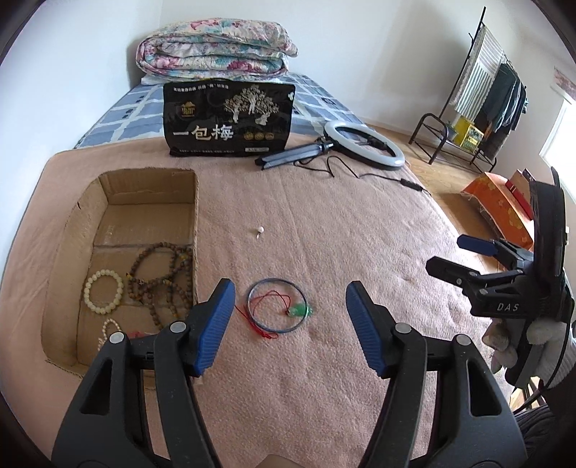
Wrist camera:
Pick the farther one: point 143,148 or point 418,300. point 143,148
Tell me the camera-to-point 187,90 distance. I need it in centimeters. 29.5
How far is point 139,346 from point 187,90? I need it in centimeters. 37.9
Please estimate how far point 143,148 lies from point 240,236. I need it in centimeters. 30.8
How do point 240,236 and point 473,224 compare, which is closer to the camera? point 240,236
